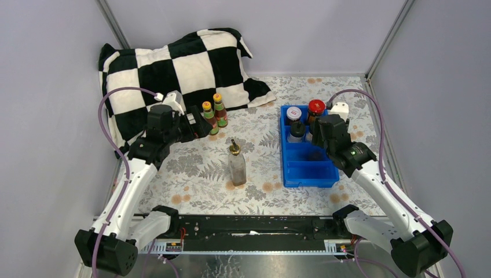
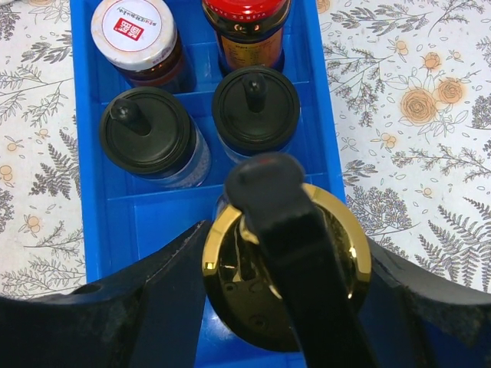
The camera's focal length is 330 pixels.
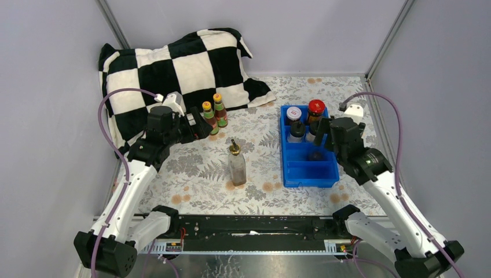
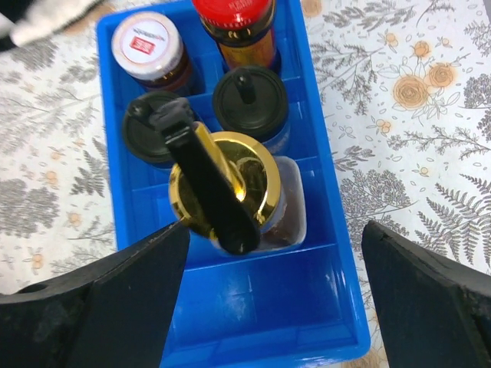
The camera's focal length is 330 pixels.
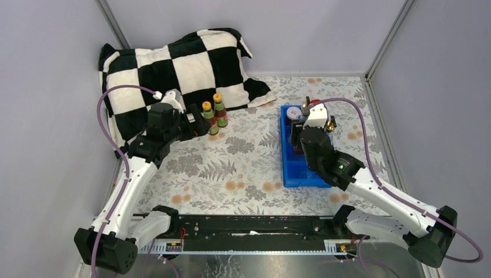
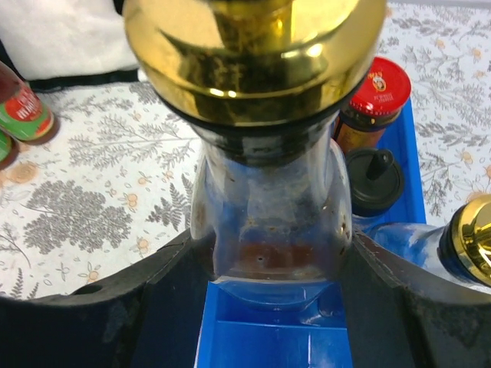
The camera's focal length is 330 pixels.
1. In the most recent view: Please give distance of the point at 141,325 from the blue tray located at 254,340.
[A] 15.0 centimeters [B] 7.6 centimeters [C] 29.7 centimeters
C
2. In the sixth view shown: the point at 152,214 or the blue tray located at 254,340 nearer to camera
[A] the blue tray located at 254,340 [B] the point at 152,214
A
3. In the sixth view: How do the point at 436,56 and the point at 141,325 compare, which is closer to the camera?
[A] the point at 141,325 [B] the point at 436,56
A
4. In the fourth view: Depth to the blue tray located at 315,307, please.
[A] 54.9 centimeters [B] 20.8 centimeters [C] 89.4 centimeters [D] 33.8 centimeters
D
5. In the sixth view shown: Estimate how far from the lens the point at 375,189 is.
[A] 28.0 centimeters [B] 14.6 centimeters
A
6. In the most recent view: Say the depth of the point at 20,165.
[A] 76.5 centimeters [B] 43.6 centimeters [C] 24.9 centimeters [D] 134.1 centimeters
B
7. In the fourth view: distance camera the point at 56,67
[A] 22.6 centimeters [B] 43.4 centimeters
B
